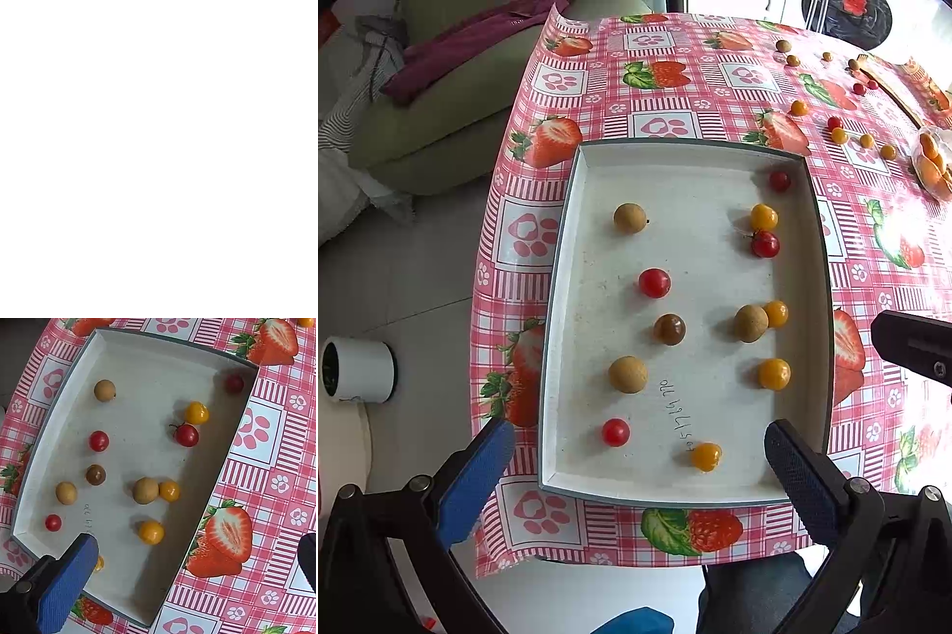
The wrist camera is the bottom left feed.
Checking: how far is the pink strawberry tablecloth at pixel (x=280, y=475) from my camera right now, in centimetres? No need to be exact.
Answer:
22
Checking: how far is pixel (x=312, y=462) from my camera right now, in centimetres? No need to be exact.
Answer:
21
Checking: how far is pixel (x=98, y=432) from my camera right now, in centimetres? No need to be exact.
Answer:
26
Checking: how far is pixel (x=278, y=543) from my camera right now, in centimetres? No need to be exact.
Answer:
22
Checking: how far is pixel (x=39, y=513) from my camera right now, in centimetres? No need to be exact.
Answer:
29
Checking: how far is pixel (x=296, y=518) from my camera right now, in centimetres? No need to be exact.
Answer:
21
